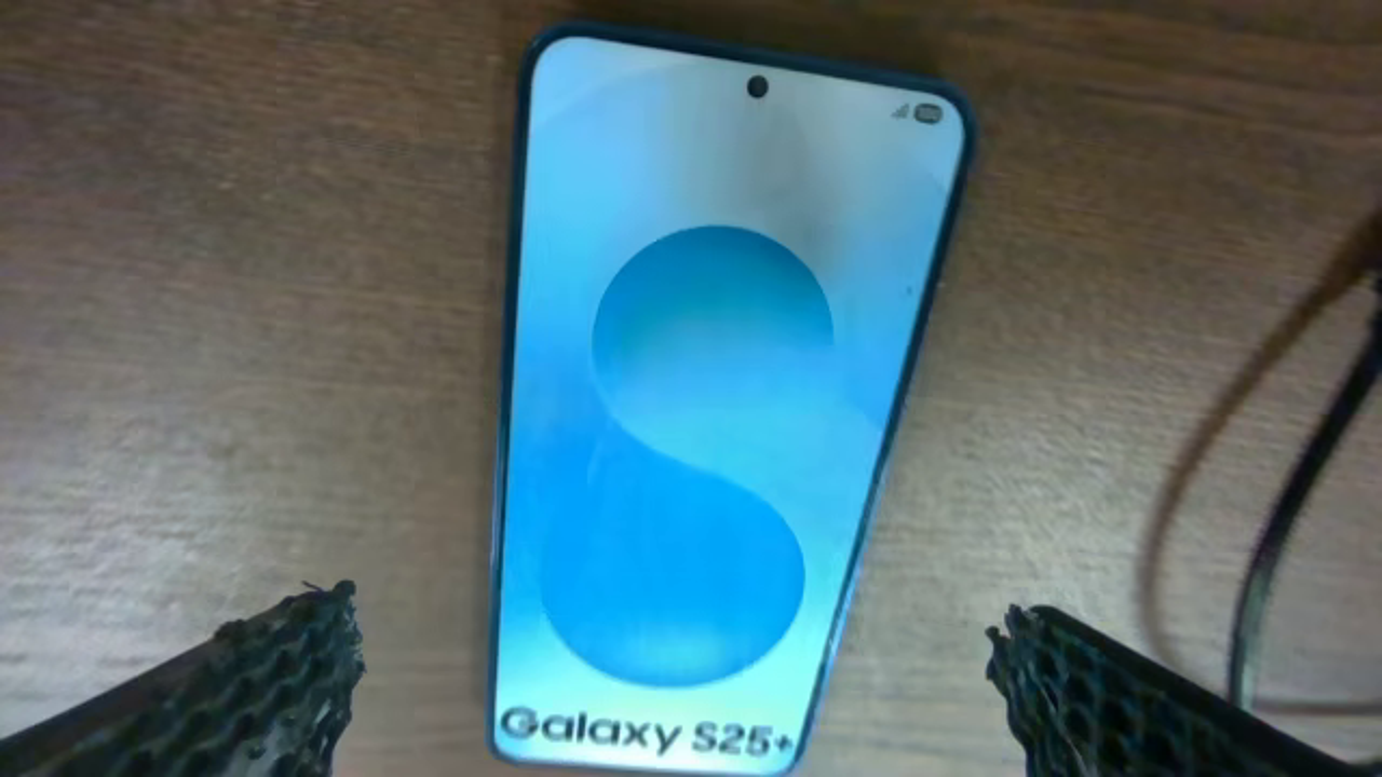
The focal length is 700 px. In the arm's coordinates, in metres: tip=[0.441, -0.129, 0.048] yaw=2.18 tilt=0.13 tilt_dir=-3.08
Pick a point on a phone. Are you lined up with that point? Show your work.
Phone: pixel (741, 175)
Spot straight below the gripper: (670, 478)
Gap right in the image ~ 0.012 m
Gap up in the image ~ 0.057 m
Image right, in the arm's axes = (cos(yaw), sin(yaw)) = (cos(2.18), sin(2.18)) = (-0.572, 0.820)
Image up, in the arm's axes = (-sin(yaw), cos(yaw)) = (-0.820, -0.572)
Move = gap right * image right + gap up * image up = 0.012 * (-0.572, 0.820) + 0.057 * (-0.820, -0.572) = (-0.054, -0.023) m
Target = tip + move = (0.441, -0.129) + (-0.054, -0.023) = (0.387, -0.152) m
Distance to move = sqrt((-0.054)**2 + (-0.023)**2) = 0.059 m
Lined up (within 0.02 m)? 0.059 >= 0.02, so no
